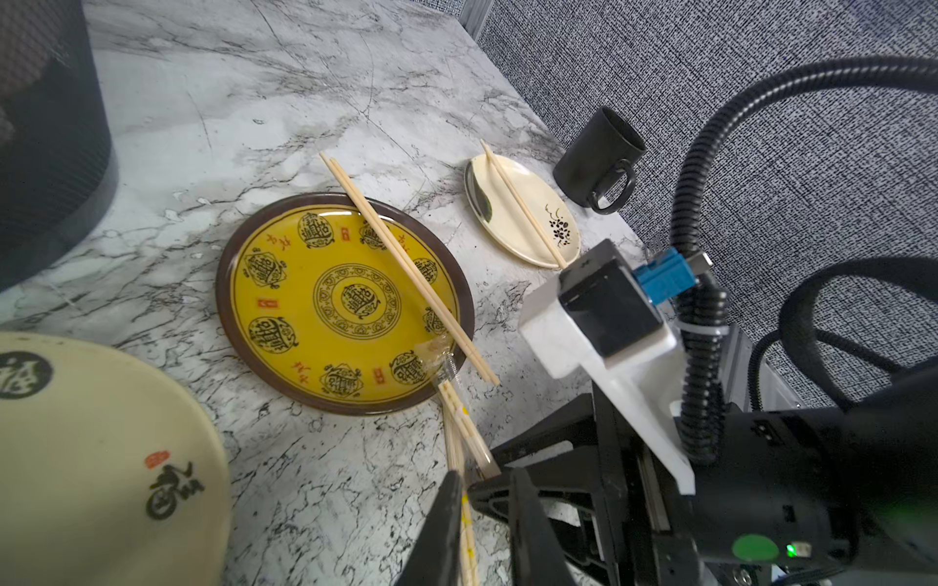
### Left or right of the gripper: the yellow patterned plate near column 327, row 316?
Left.

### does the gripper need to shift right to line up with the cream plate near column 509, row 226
Yes.

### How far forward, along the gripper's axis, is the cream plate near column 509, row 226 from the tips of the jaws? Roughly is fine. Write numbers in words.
Twenty-seven centimetres.

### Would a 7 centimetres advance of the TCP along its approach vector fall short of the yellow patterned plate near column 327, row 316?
Yes.

